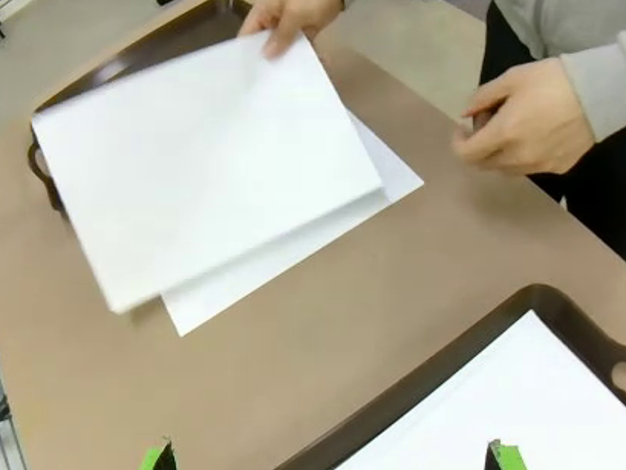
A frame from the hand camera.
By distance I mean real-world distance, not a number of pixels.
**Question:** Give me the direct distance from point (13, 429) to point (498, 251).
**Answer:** That's roughly 68.9cm.

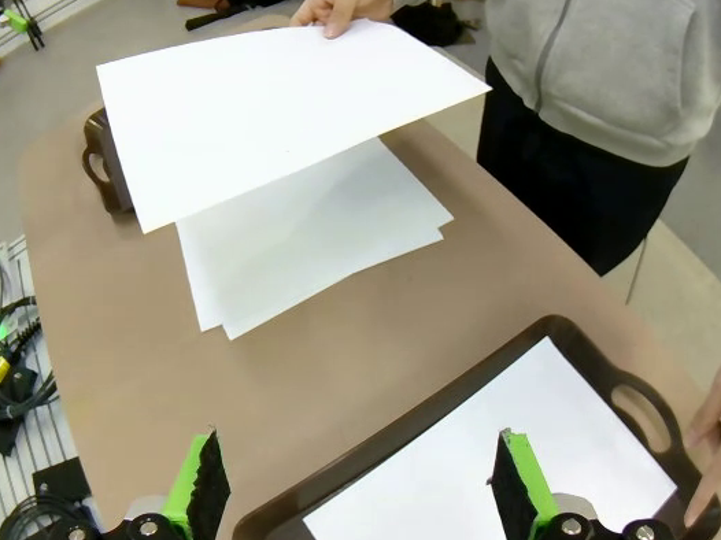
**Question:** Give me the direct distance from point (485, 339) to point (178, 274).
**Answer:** That's roughly 36.8cm.

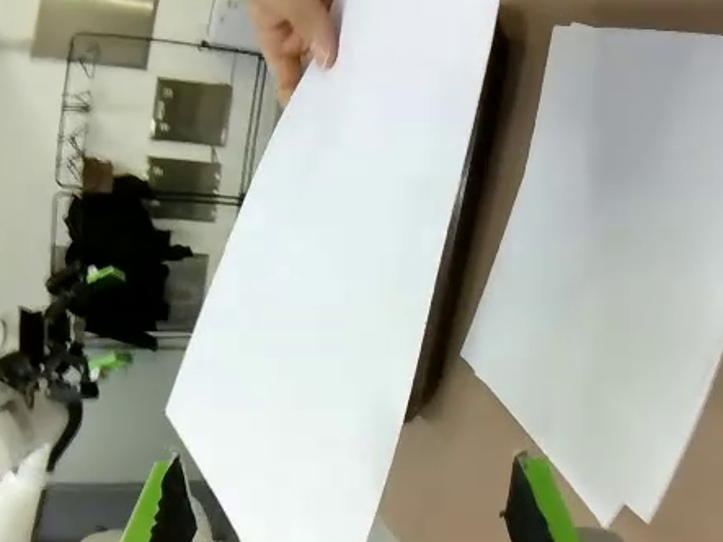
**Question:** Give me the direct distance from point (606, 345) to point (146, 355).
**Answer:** That's roughly 437.8cm.

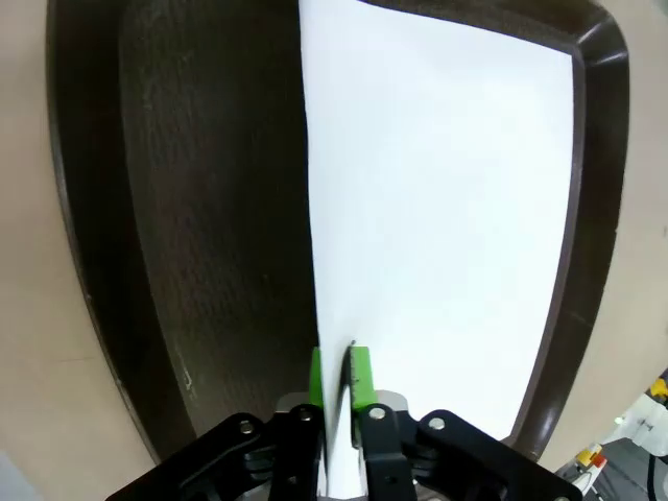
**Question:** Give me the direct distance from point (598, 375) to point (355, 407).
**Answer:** That's roughly 39.0cm.

